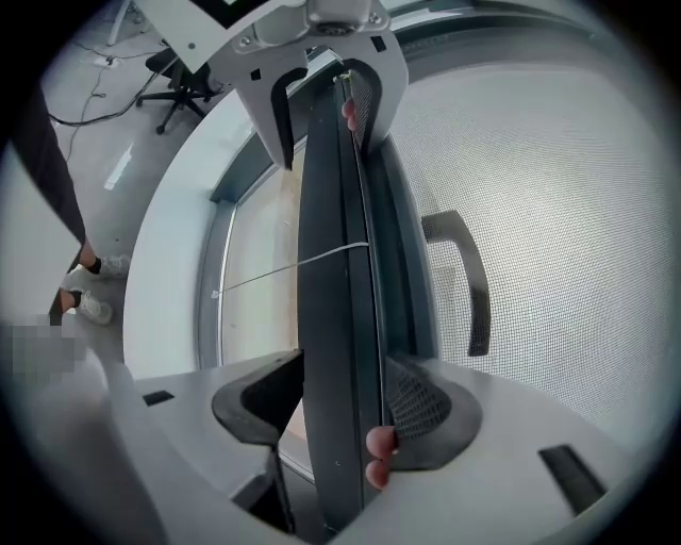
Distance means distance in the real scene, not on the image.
The distance separating pixel 370,127 and pixel 229,197 is roughly 64.7 centimetres.
Pixel 413,324 and pixel 245,161 differ in depth, and the closer of them is pixel 413,324.
Weighing pixel 424,383 against pixel 378,204 for camera distance, the nearer is pixel 424,383.
Pixel 424,383 and pixel 378,204 sit about 12.9 centimetres from each other.
Out of pixel 429,143 and pixel 370,127, closest to the camera is pixel 370,127.
Pixel 413,324 and pixel 245,161 sit about 60.8 centimetres from each other.
Looking through the camera, pixel 229,197 is about 51.8 centimetres away.
